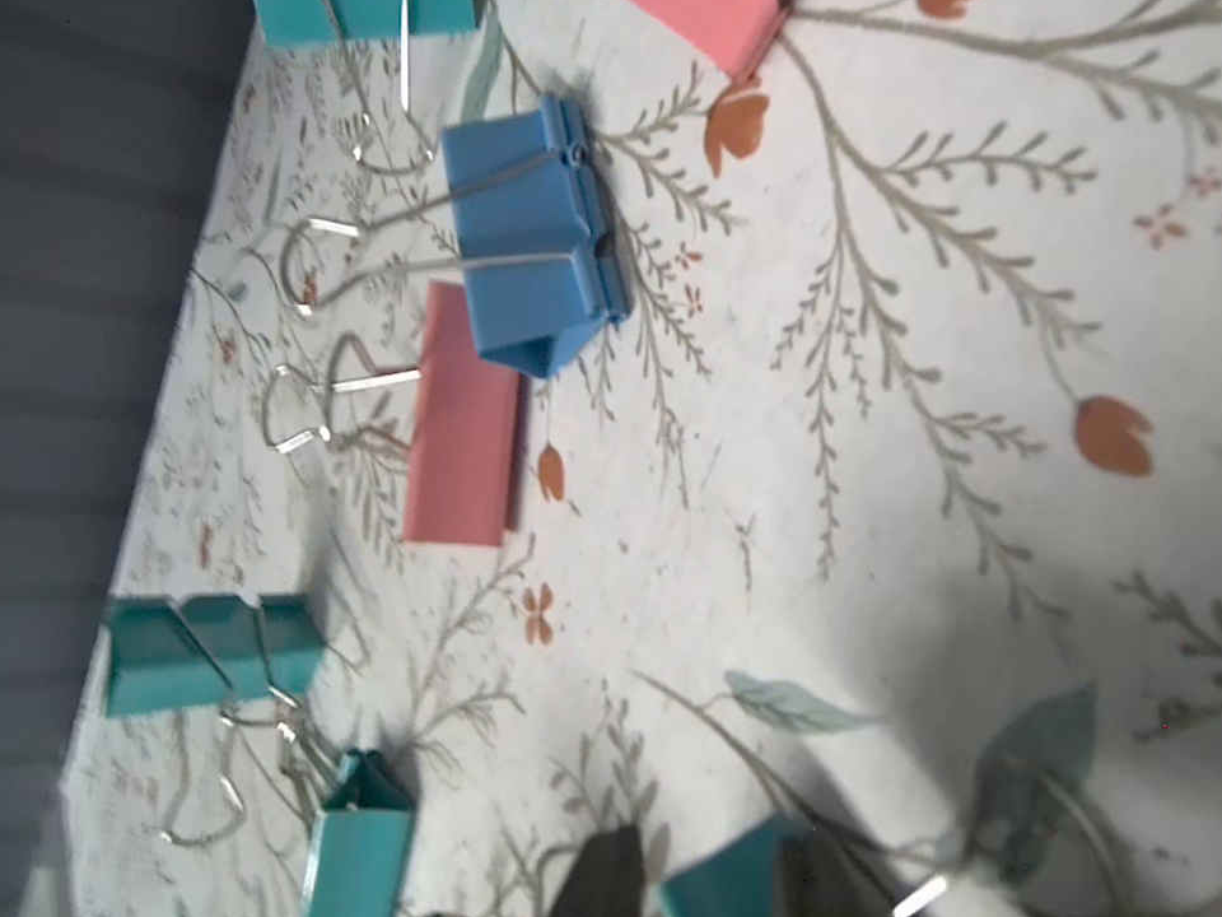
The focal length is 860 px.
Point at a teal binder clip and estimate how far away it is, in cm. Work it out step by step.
Location: (365, 819)
Edges: (306, 885), (396, 902)
Size in pixels = sqrt((396 - 306)^2 + (902 - 885)^2) = 92 px
Real size ≈ 2.0 cm
Depth = focal length * real size / size in pixels = 860 * 2.0 / 92 = 18.7 cm
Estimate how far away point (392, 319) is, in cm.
23.5
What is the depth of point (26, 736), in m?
0.500
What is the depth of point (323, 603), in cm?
24.6
